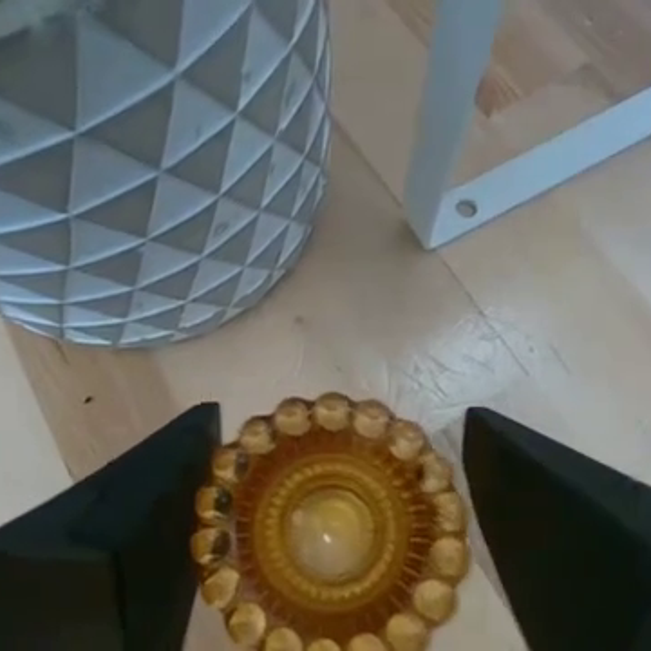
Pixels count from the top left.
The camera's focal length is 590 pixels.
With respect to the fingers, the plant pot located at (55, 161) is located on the left.
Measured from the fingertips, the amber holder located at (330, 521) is 2.8 cm away.
